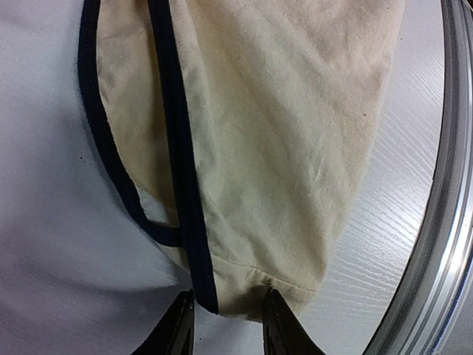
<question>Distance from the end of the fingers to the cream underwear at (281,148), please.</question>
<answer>6.6 cm</answer>
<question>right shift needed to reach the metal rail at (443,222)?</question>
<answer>yes</answer>
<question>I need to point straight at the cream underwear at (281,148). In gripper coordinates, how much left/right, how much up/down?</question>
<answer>2.1 cm right, 5.4 cm up</answer>
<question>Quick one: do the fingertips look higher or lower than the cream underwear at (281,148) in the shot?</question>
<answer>lower</answer>
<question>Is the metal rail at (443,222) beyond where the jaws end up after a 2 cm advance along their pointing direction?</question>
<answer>yes</answer>
